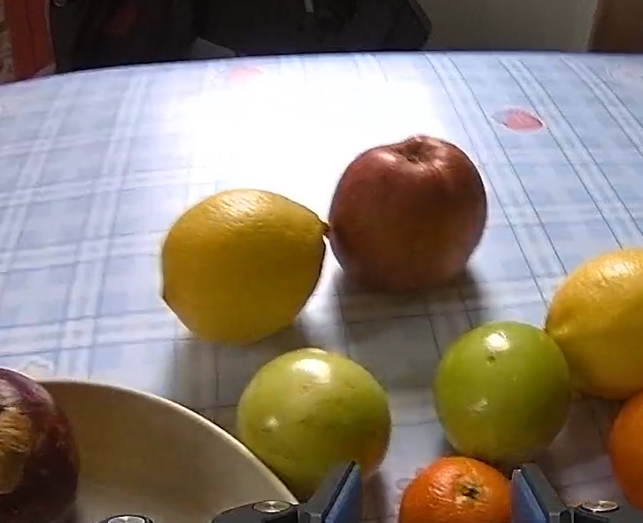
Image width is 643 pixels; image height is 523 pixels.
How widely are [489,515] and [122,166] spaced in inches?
10.42

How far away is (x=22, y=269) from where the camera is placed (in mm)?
291

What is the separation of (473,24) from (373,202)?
3.644 feet

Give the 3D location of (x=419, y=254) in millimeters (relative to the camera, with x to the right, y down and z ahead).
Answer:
(37, -3, 246)

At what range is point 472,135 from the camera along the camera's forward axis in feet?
1.191

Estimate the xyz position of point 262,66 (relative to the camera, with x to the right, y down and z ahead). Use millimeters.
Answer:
(-42, -130, 430)

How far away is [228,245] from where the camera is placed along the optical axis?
8.81 inches

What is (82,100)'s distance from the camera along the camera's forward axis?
40.6 centimetres

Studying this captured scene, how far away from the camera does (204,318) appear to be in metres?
0.229

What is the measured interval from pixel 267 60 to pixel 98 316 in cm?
23.8

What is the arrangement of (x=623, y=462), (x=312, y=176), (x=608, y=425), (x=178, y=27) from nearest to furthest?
1. (x=623, y=462)
2. (x=608, y=425)
3. (x=312, y=176)
4. (x=178, y=27)

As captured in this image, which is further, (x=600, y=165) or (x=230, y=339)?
(x=600, y=165)

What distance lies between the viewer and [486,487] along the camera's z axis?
17.6cm

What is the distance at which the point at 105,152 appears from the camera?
358 mm

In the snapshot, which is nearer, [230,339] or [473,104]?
[230,339]

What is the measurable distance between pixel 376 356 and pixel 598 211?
0.148 meters

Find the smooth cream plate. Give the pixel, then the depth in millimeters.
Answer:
[155, 456], 200 millimeters

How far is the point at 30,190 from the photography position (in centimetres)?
33.6
